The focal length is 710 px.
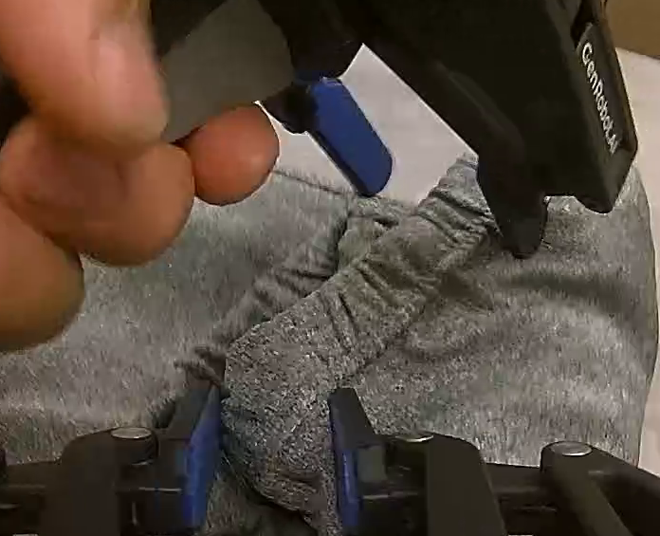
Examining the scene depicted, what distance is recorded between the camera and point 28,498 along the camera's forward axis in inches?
3.29

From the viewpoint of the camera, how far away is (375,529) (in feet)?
0.30

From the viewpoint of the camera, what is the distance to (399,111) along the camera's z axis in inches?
18.27

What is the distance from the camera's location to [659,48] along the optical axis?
144.2 centimetres

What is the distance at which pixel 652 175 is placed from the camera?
0.44m

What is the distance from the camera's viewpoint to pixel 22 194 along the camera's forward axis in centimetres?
8.7

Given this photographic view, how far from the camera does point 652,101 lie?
0.55m

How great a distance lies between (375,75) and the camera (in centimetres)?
50.6
